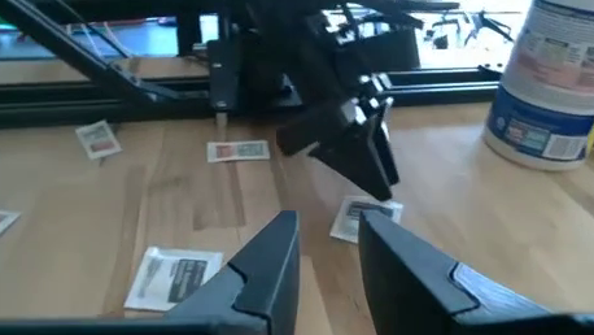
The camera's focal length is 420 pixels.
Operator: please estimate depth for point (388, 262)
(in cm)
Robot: 8.2 cm
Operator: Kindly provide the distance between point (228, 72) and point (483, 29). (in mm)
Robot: 3127 mm
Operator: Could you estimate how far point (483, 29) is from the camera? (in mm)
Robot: 3100 mm
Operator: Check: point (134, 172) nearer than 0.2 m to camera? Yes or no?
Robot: no
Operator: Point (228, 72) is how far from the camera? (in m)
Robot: 0.502 m
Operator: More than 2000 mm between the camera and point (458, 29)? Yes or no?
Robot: yes
